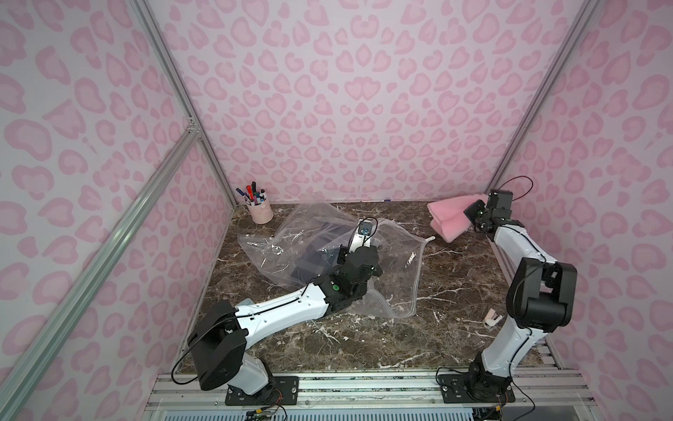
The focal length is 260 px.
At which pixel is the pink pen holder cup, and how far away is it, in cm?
(263, 212), 110.4 cm
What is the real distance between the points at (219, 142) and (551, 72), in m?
1.168
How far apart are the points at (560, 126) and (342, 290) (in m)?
0.874
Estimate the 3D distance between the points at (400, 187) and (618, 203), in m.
0.714
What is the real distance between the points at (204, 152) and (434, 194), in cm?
100.7
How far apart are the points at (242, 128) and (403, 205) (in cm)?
75.3
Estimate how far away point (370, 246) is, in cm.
70.3
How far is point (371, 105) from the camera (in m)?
0.938
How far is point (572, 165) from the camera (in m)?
0.802
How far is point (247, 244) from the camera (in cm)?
99.2
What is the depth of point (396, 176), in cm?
117.3
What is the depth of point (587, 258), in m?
0.764
